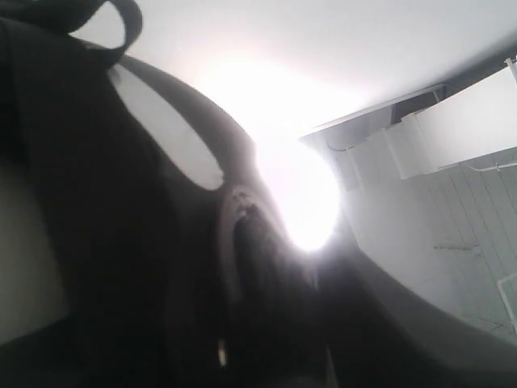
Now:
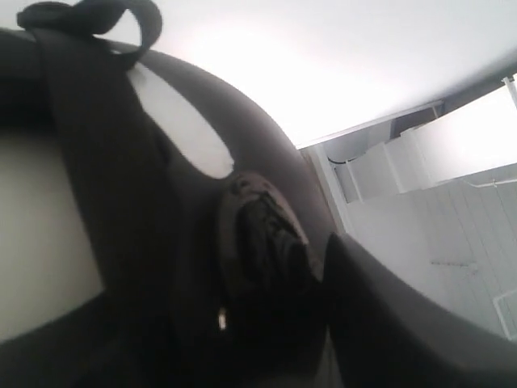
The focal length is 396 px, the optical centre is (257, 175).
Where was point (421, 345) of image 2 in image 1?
on the gripper
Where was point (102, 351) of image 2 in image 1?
on the gripper
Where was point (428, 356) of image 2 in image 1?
on the gripper
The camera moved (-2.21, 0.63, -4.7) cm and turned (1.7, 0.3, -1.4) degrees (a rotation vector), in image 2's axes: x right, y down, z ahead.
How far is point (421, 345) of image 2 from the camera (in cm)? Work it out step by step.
In image 1: it moves with the camera, so can't triangulate
Depth: about 6.3 cm
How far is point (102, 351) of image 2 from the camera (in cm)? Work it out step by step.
In image 1: it moves with the camera, so can't triangulate
Depth: about 5.8 cm
